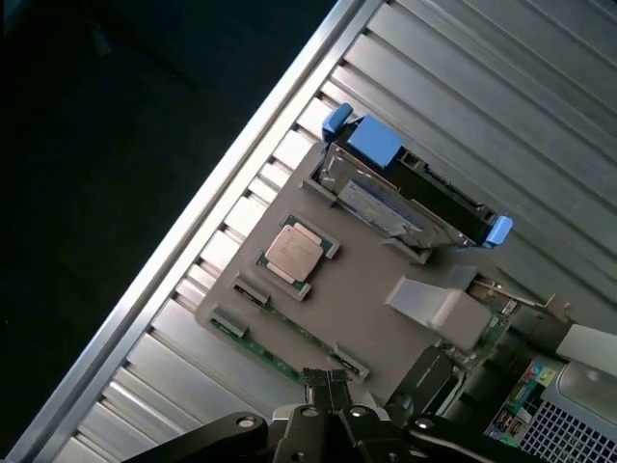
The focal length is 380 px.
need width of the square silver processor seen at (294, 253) 45 mm
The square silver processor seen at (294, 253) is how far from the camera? 346 mm
